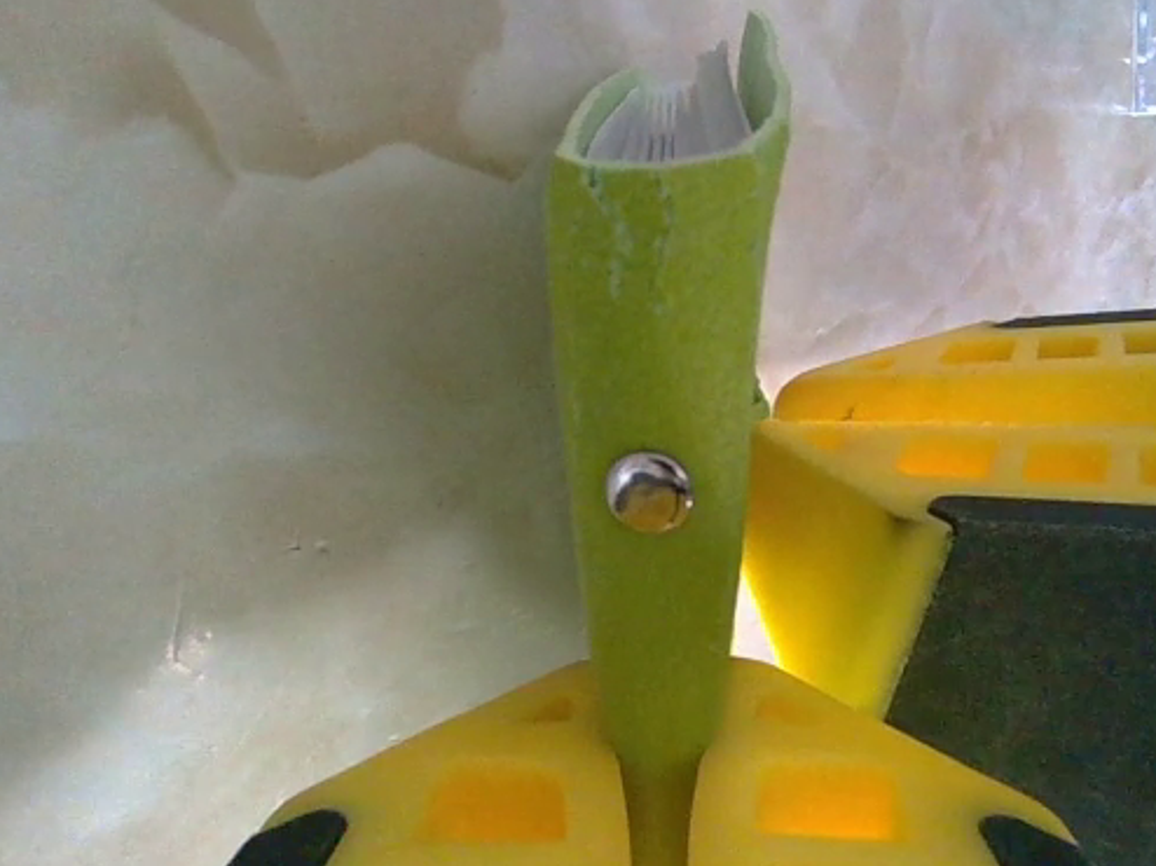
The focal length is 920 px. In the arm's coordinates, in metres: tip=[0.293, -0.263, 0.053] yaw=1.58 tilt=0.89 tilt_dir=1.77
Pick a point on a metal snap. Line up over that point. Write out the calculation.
Metal snap: pixel (649, 492)
Going straight down, the gripper lands at: (429, 594)
Gap right in the picture ≈ -0.018 m (as if seen from straight overhead; perspective puts the point's pixel right of the landing spot)
Gap up in the picture ≈ 0.035 m
Picture right, in the arm's axes = (cos(yaw), sin(yaw)) = (cos(1.58), sin(1.58)) = (-0.009, 1.000)
Picture up, in the arm's axes = (-sin(yaw), cos(yaw)) = (-1.000, -0.009)
Move = gap right × picture right + gap up × picture up = -0.018 × (-0.009, 1.000) + 0.035 × (-1.000, -0.009) = (-0.035, -0.018) m
Target = tip + move = (0.293, -0.263) + (-0.035, -0.018) = (0.258, -0.281) m
Length of the move = √((-0.035)² + (-0.018)²) = 0.039 m
Lined up before moving (within 0.02 m)? 0.039 ≥ 0.02, so no
